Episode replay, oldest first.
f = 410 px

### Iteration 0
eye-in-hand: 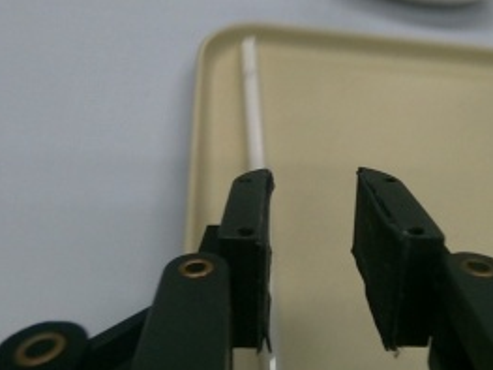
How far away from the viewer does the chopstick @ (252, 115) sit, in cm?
19.2

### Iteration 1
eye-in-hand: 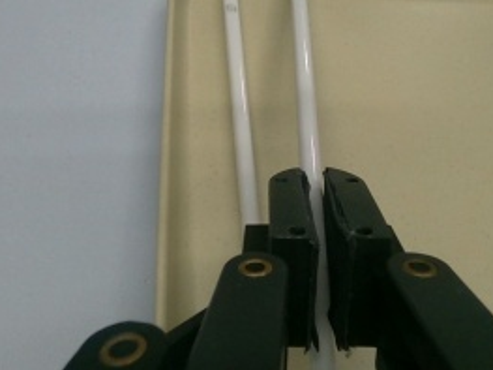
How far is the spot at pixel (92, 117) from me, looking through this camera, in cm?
15.9
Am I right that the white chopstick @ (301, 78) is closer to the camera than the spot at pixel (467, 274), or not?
no
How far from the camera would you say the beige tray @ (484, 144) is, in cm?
16.3

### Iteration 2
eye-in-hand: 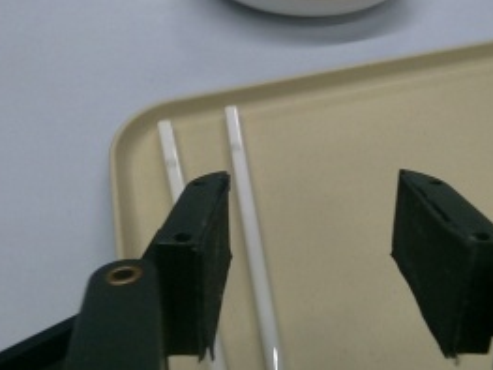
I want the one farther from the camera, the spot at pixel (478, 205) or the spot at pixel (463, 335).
spot at pixel (478, 205)
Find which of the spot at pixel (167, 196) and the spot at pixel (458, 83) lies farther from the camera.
spot at pixel (458, 83)
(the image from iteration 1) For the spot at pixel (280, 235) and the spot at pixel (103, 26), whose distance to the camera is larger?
spot at pixel (103, 26)
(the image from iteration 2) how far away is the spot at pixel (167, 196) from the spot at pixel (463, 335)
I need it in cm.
14.4
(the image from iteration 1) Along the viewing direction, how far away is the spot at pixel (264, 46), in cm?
18.3
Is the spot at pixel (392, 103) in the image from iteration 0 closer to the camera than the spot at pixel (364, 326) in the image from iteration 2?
no
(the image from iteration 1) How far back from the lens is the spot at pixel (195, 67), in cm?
17.3
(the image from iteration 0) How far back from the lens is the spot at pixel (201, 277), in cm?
6.7
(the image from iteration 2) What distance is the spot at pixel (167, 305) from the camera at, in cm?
7.4
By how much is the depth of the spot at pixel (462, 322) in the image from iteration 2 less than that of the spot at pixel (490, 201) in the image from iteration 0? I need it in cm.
10.7
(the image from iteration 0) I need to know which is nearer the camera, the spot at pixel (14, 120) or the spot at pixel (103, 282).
spot at pixel (103, 282)
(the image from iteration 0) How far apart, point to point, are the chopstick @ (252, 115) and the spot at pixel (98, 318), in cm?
10.8
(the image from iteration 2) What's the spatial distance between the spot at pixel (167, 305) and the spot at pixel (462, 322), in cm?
5.3
